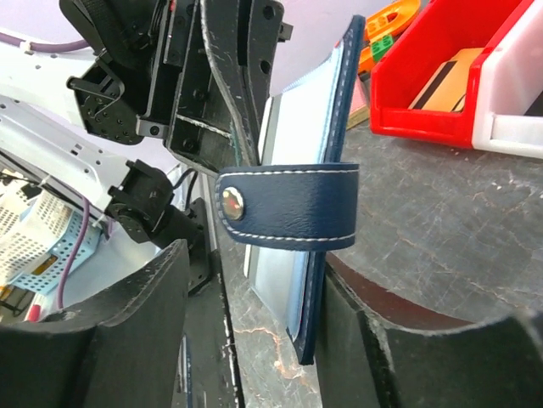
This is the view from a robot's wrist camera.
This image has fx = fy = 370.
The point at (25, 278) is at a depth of 78.3 cm.
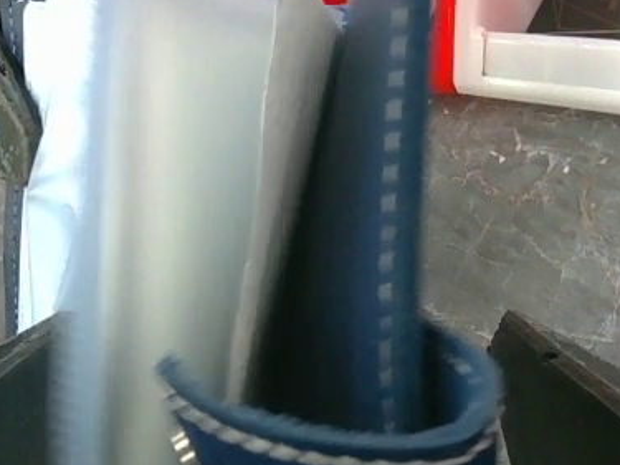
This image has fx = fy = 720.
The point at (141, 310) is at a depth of 8.7 cm.
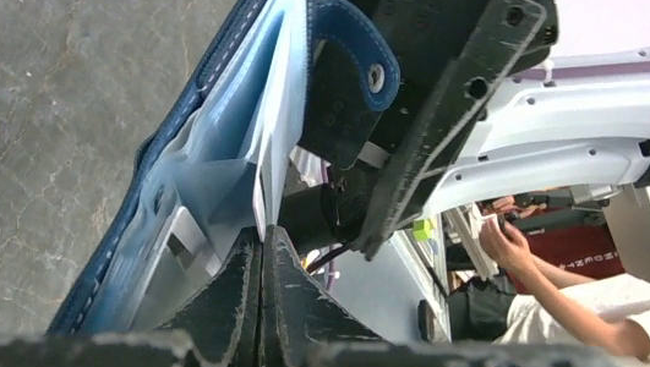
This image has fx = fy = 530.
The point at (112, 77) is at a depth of 39.4 cm.
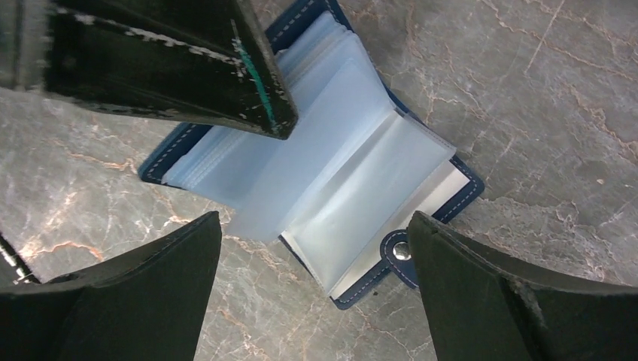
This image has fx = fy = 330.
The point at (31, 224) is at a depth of 22.6 cm.
